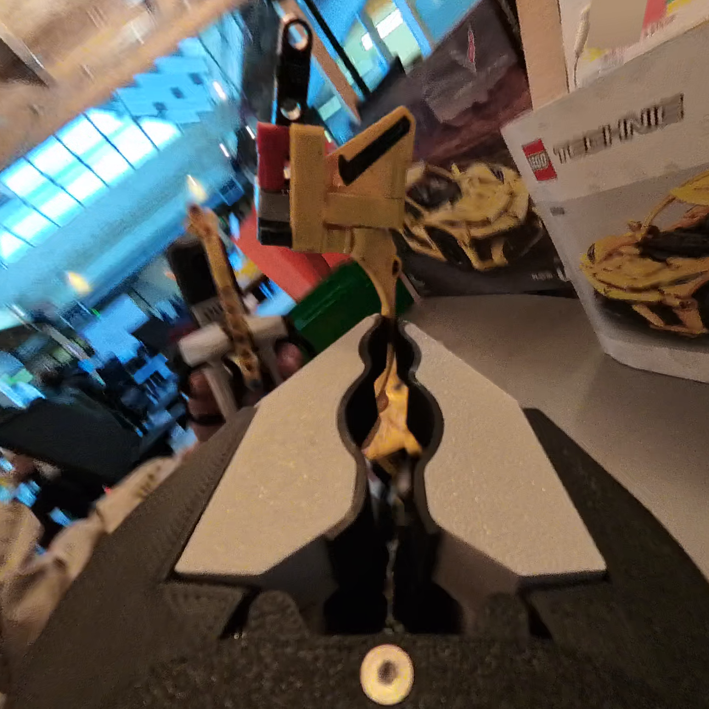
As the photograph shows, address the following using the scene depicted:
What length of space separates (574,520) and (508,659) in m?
0.027

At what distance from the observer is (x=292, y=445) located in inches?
3.41

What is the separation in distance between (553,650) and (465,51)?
424mm

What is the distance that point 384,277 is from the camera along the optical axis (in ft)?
0.448

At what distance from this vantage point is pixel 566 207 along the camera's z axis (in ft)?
0.884

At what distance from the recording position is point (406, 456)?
0.330 m

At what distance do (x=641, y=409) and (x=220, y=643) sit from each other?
30.7 centimetres

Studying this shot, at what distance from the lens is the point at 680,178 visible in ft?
0.655

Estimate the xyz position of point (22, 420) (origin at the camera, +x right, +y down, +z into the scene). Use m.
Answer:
(-0.951, 0.192, 1.383)

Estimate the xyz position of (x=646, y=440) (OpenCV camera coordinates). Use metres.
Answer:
(0.183, 0.054, 0.257)

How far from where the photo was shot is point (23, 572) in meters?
0.429

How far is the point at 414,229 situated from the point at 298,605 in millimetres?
588

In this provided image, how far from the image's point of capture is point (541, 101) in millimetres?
318

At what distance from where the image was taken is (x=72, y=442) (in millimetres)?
1395

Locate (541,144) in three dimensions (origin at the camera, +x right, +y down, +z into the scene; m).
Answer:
(0.113, -0.124, 0.256)

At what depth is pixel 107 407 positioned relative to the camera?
3.990 meters

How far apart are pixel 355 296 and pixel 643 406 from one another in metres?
0.486
